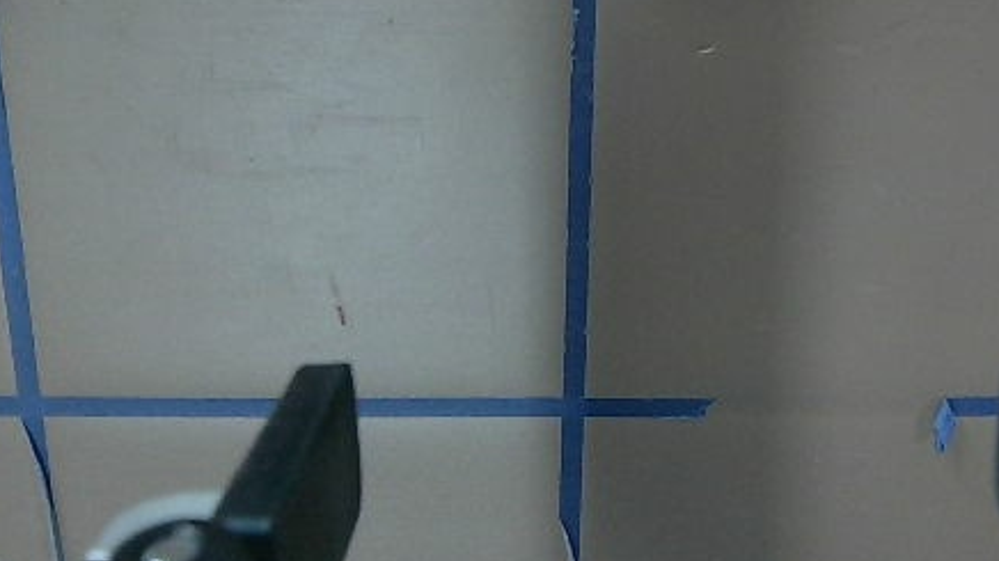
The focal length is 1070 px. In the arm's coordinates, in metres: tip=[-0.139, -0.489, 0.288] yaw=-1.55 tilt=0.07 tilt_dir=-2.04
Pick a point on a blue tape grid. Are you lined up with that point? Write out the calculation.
Blue tape grid: pixel (585, 42)
Where the gripper would land: (600, 58)
Error right in the image ≈ -0.006 m
Error up in the image ≈ 0.007 m
Image right, in the arm's axes = (cos(yaw), sin(yaw)) = (cos(-1.55), sin(-1.55)) = (0.021, -1.000)
Image up, in the arm's axes = (-sin(yaw), cos(yaw)) = (1.000, 0.021)
Move = error right · image right + error up · image up = -0.006 · (0.021, -1.000) + 0.007 · (1.000, 0.021) = (0.007, 0.006) m
Goal = tip + move = (-0.139, -0.489) + (0.007, 0.006) = (-0.132, -0.483) m
Distance to move = √(0.007² + 0.006²) = 0.009 m
Lined up (within 0.02 m)? 0.009 < 0.02, so yes
